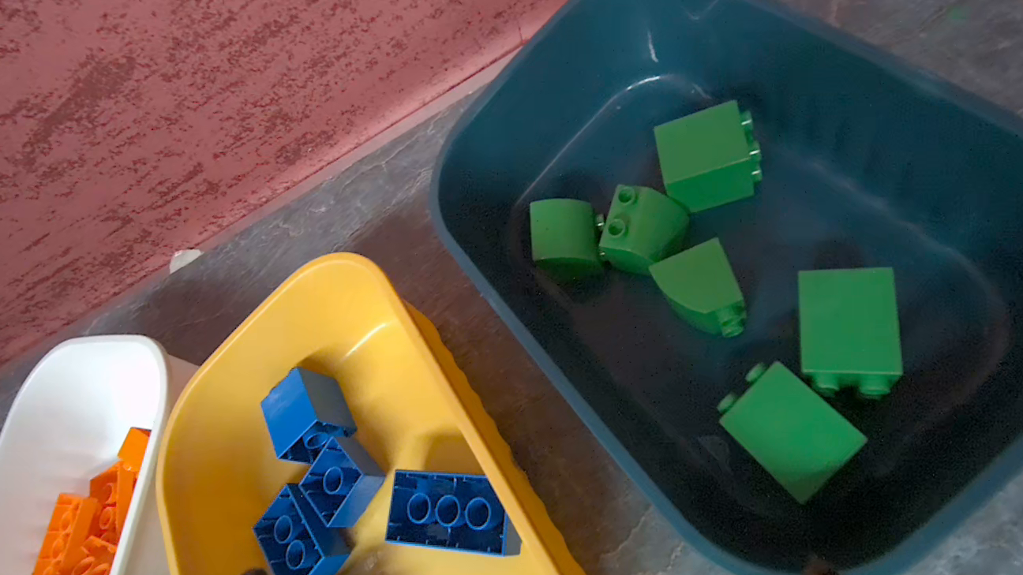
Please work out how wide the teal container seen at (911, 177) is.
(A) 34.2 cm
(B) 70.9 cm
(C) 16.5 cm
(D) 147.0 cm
C

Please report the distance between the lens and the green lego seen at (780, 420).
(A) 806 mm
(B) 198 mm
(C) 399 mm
B

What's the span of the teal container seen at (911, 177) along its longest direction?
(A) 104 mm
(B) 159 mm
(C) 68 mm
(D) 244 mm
D

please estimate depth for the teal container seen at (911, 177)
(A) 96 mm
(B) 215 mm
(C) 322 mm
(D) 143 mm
B

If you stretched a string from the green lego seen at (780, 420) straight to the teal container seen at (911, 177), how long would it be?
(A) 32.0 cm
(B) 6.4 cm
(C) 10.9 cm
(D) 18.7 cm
C

